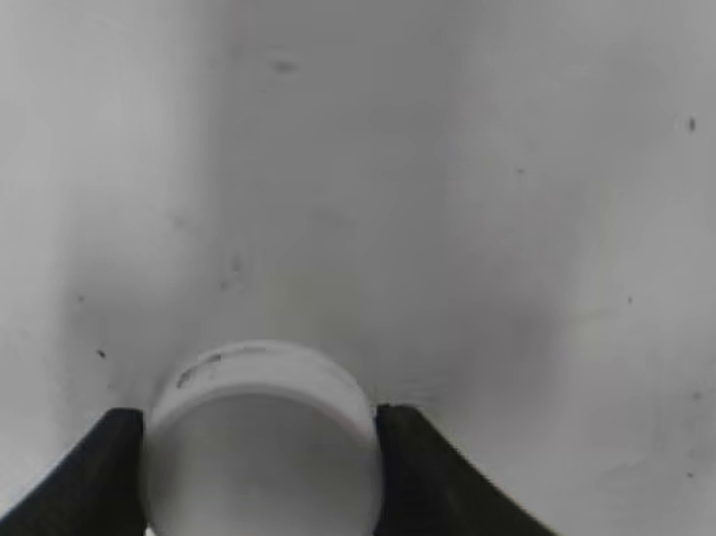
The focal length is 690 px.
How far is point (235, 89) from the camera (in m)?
0.113
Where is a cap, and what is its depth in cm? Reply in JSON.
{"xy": [263, 465], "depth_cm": 10.4}
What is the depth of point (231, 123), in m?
0.114
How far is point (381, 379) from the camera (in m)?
0.122
